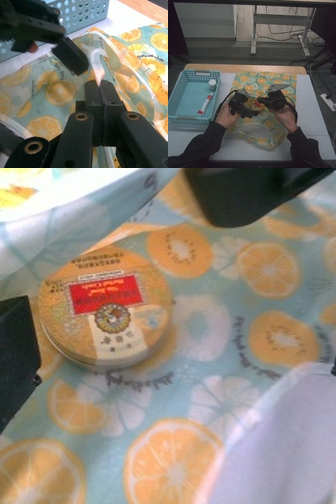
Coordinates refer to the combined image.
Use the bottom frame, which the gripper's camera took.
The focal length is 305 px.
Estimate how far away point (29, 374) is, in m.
0.083
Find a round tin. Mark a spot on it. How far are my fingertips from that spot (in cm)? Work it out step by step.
Where the fingertips would meet: at (180, 322), depth ≈ 10.8 cm
Round tin: at (105, 307), depth ≈ 15.8 cm
Forward = object depth − fingertip depth = 15.8 − 10.8 = 5.0 cm
Right of the fingertips ≈ -3.6 cm
Down from the fingertips ≈ -1.0 cm
Total distance = √(forward² + right² + down²) = √(5.0² + (-3.6)² + (-1.0)²) = 6.2 cm
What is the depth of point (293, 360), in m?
0.188
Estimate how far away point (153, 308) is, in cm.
16.3
